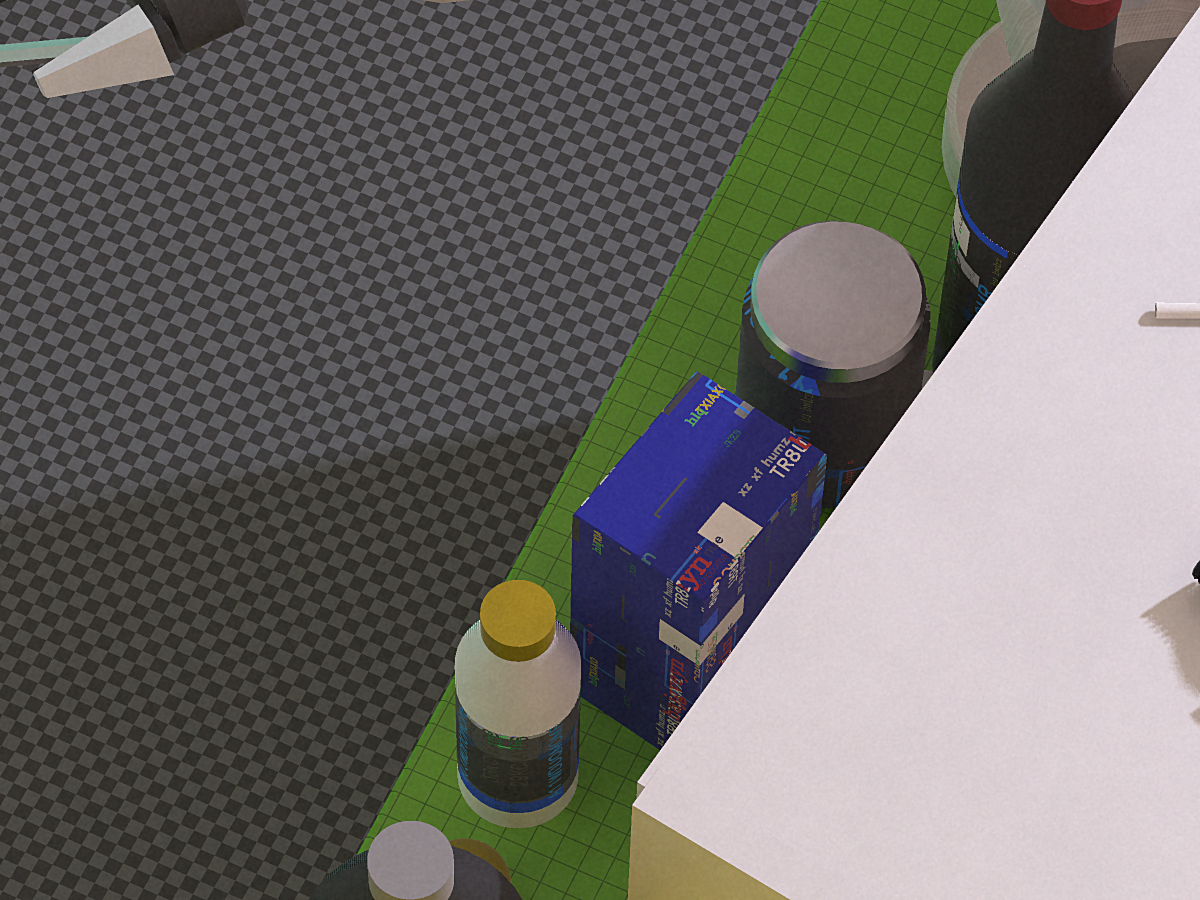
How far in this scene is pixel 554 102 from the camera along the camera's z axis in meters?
3.03

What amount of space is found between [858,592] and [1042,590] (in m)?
0.07

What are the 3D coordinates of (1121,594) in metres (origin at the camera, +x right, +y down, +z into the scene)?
(0.189, 0.052, 1.727)

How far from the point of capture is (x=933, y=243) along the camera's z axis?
215.2 centimetres

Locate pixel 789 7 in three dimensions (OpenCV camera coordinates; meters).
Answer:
(0.122, -0.284, 3.067)

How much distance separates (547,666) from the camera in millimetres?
1906

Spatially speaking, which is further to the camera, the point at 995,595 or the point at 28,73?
the point at 28,73

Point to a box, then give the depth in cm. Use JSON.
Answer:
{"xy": [686, 552], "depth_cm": 189.5}

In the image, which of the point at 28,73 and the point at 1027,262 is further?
the point at 28,73

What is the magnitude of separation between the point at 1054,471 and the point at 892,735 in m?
0.12

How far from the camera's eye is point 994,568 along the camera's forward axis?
5.682 feet

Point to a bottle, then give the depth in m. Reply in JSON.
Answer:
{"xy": [517, 708], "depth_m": 1.913}

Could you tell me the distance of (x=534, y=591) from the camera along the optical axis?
1.90 m

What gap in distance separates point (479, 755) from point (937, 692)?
30.5 cm

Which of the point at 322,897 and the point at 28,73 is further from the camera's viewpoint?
the point at 28,73

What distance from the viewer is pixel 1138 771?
1692 mm

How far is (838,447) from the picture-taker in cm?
202.7

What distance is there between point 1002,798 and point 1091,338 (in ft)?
0.64

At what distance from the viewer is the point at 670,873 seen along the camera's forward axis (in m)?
1.71
